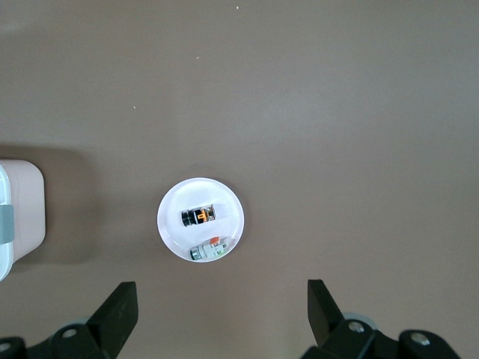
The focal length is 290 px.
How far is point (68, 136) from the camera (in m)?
0.611
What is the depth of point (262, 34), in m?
0.592
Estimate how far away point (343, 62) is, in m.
0.600
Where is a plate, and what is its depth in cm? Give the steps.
Position in the image: (191, 194)
Edge pixels: (157, 220), (243, 220)
Apparent span = 243 - 157 = 86 px
True span ≈ 18.4 cm
Depth = focal length × true span / apparent span = 290 × 18.4 / 86 = 62.0 cm
